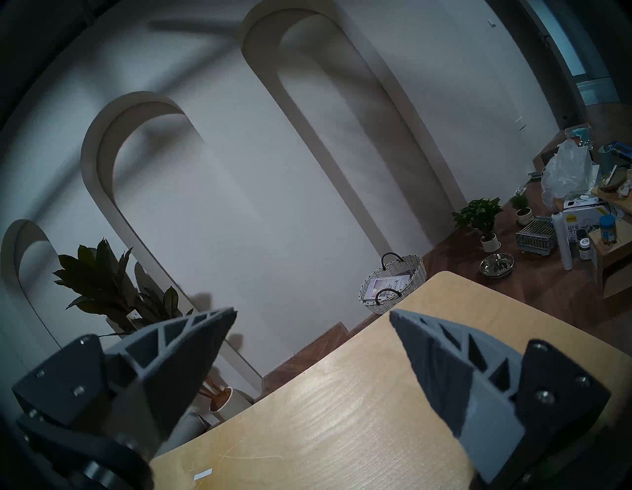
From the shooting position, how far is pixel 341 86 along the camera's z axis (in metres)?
1.65

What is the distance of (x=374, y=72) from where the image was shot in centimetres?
165.1

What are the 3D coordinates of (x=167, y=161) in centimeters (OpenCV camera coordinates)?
(-99.2, -55.8, 153.7)

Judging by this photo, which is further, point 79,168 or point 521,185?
point 521,185

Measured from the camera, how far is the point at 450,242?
1834mm

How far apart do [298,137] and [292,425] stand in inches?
58.28

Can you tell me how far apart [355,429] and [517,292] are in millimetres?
1278

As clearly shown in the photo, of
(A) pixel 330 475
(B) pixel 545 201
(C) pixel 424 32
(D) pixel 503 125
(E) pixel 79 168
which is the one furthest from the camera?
(D) pixel 503 125

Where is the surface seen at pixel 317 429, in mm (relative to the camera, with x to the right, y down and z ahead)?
(6, 248, 294)

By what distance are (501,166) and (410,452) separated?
2.22 m

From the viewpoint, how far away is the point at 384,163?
1.77 m

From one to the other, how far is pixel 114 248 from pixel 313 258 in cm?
128.5

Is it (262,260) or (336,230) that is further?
(262,260)

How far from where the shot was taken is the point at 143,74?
4.148ft

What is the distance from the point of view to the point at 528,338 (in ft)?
0.72

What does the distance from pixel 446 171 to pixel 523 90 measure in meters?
1.48

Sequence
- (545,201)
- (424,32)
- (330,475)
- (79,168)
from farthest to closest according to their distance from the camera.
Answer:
(424,32) → (79,168) → (545,201) → (330,475)

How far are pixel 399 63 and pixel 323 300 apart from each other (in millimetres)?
1796

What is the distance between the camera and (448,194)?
1830 mm

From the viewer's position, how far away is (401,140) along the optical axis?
176.6cm

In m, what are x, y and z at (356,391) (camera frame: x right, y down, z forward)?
(0.061, 0.203, 0.313)

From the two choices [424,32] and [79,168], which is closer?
[79,168]

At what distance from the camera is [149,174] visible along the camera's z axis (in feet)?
5.02
